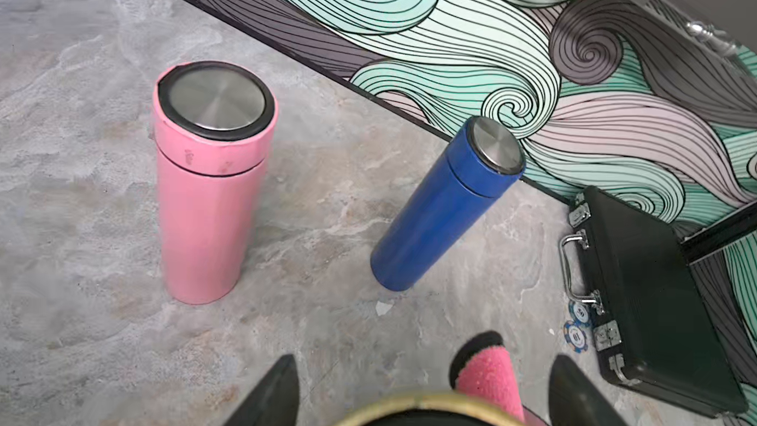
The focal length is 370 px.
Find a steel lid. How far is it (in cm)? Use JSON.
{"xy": [491, 138], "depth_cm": 30.9}
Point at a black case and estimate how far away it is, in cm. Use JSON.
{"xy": [655, 340], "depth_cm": 49.6}
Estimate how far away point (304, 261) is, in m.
0.411
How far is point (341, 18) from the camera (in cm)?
59.3
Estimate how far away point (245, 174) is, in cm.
22.6
